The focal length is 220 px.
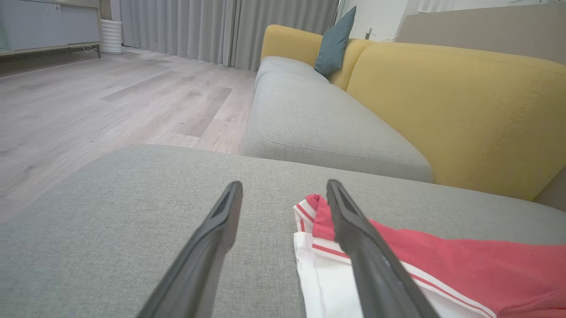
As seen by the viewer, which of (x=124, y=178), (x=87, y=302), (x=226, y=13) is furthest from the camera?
(x=226, y=13)

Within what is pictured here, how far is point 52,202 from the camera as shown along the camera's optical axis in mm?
230

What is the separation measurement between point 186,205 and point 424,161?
0.670 meters

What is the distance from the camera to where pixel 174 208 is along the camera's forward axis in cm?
24.4

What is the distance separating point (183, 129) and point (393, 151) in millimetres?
1084

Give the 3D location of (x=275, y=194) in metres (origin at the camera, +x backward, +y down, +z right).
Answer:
(-0.297, 0.035, -0.010)

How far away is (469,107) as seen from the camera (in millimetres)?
598

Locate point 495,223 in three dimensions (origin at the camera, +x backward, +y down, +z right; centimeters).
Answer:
(-33.6, 8.9, 34.4)

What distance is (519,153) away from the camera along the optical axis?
528mm

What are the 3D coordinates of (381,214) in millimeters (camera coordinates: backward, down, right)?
(-299, 63, 136)

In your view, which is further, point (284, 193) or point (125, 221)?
point (284, 193)

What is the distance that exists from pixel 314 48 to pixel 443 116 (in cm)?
209.9

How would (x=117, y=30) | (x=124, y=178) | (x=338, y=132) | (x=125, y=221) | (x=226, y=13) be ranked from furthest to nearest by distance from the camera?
(x=226, y=13)
(x=117, y=30)
(x=338, y=132)
(x=124, y=178)
(x=125, y=221)

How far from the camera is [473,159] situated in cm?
57.8

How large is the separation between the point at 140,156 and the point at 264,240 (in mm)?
248

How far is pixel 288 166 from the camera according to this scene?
15.44 inches

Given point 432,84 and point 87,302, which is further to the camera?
point 432,84

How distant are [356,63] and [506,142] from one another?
3.683 feet

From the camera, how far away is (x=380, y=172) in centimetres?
58.9

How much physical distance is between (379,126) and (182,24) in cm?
343.8

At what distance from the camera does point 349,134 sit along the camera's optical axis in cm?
62.8

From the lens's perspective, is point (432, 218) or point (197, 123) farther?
point (197, 123)

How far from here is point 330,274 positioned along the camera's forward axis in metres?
0.194
